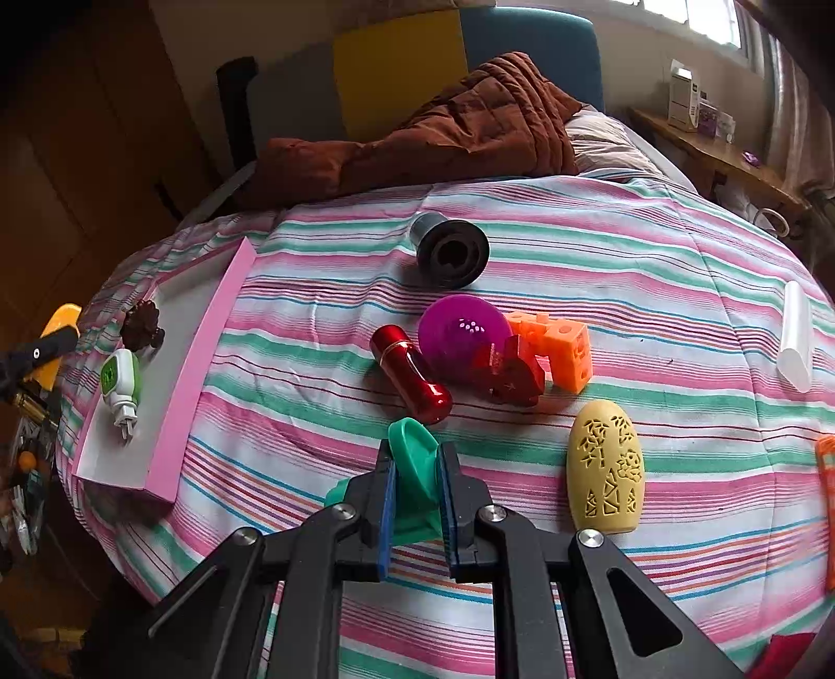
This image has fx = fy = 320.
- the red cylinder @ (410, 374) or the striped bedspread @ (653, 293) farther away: the striped bedspread
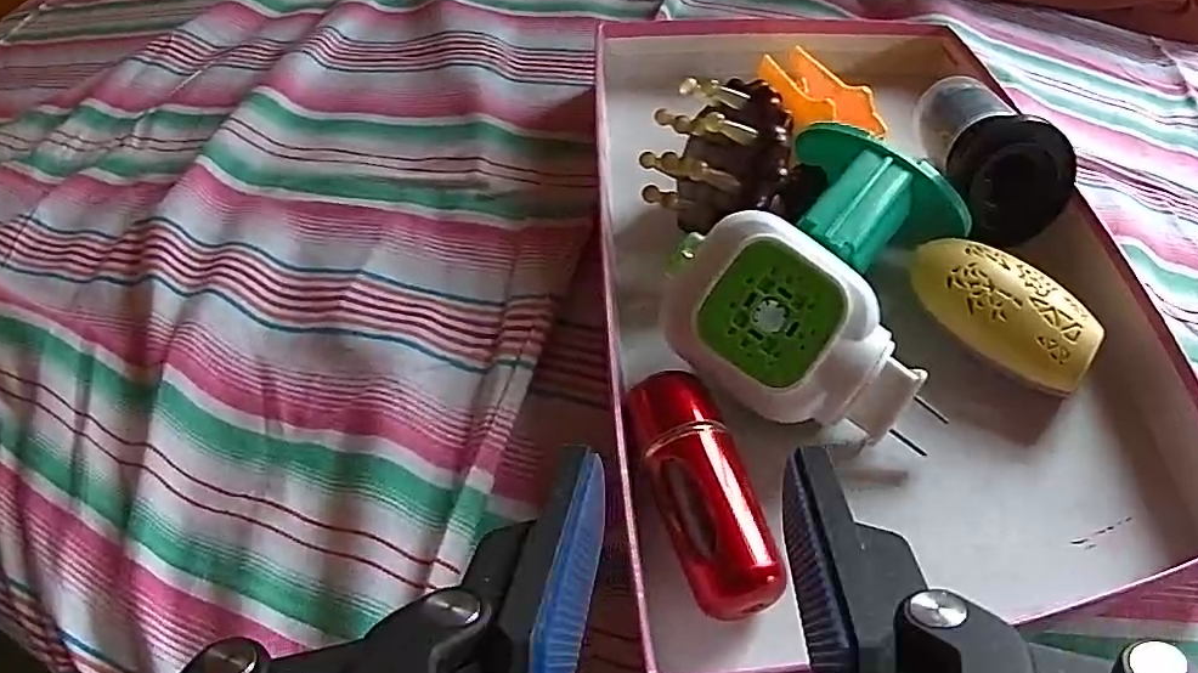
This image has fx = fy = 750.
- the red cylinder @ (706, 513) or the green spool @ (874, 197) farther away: the green spool
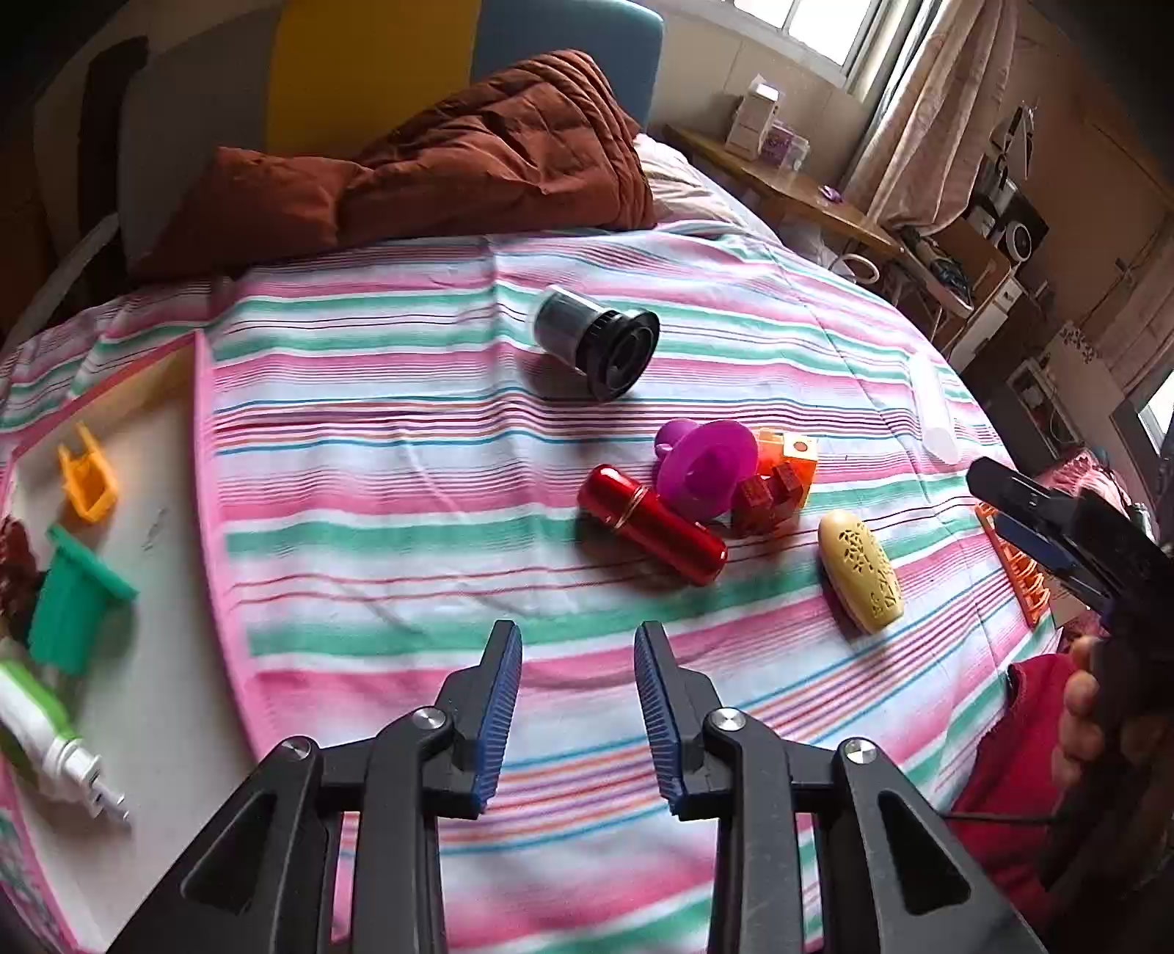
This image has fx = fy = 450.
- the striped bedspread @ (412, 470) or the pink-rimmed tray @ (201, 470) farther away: the striped bedspread
